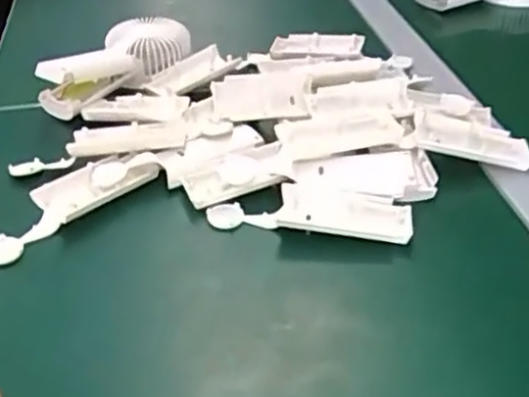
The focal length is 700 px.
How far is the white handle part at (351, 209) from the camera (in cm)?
46.2
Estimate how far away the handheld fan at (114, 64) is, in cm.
62.1
